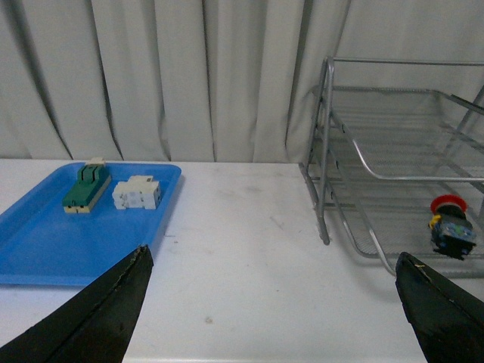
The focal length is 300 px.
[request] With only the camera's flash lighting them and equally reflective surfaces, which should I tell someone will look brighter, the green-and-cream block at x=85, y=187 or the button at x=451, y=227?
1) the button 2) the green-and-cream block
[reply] 1
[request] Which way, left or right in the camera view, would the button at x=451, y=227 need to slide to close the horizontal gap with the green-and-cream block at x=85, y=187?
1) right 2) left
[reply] 2
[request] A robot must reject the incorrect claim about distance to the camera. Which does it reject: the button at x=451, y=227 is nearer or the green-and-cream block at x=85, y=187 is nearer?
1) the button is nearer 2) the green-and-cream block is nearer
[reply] 2
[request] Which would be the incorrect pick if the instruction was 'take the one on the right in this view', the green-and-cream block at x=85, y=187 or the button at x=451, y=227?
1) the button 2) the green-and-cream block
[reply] 2
